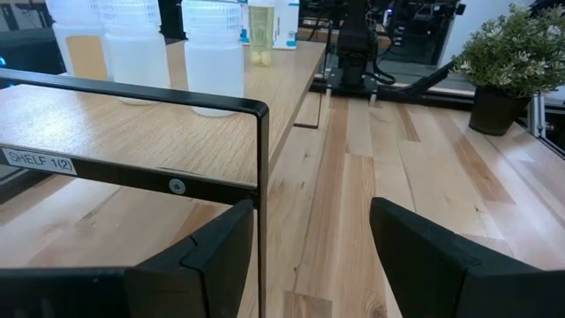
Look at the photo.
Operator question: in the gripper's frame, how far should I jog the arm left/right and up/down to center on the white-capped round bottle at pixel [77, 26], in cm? left: 14.4 cm, up: 7.6 cm
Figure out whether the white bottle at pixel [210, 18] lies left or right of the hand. left
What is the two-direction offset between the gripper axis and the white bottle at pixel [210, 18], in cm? left: 4.8 cm, up: 7.5 cm
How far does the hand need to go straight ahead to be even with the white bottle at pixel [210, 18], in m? 0.063 m
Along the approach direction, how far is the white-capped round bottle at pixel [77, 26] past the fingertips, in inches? 4.1 in
